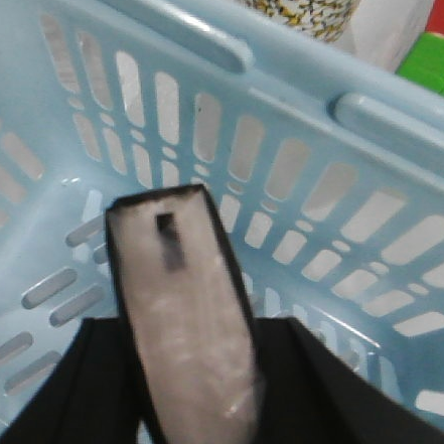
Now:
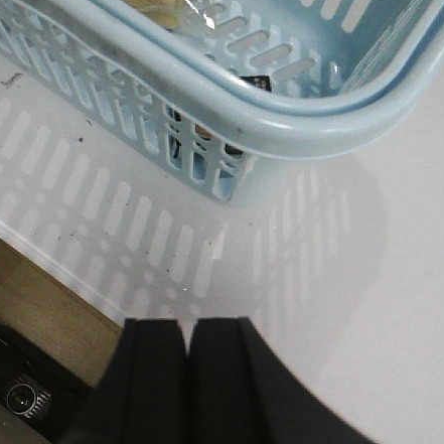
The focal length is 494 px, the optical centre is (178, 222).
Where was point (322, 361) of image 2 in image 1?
out of view
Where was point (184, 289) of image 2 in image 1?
out of view
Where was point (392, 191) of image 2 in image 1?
out of view
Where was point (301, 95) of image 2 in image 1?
hidden
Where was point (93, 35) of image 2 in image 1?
out of view
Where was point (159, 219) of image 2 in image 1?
out of view
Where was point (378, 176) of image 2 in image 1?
out of view
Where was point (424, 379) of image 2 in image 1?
out of view
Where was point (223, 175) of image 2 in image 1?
out of view
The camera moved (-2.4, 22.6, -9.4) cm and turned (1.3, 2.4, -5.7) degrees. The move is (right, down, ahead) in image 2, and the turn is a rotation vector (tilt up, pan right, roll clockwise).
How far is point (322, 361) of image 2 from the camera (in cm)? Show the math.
In image 1: out of view, so can't triangulate
Depth: about 34.2 cm
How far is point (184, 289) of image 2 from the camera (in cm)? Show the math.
In image 1: out of view, so can't triangulate
Depth: about 35.3 cm
